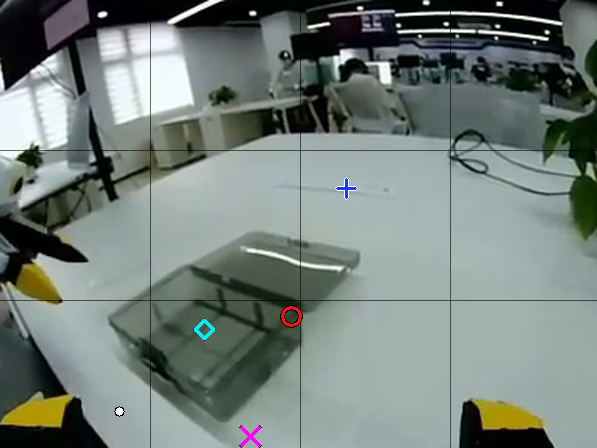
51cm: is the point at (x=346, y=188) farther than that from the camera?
Yes
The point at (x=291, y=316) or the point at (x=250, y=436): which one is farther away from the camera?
point at (x=291, y=316)
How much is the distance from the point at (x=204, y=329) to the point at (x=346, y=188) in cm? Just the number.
43.9
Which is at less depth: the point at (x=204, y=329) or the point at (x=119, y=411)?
point at (x=119, y=411)
